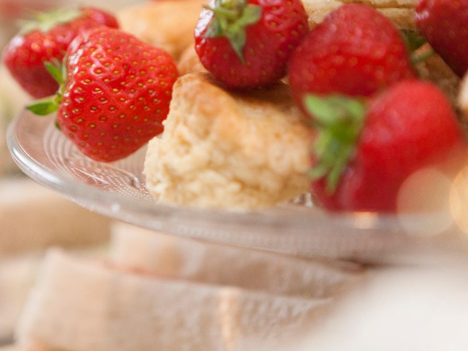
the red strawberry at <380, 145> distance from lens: 317 millimetres
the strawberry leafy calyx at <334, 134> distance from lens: 329 millimetres
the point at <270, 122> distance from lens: 360 millimetres
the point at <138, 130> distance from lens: 395 millimetres
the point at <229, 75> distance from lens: 370 millimetres
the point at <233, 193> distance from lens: 351 millimetres
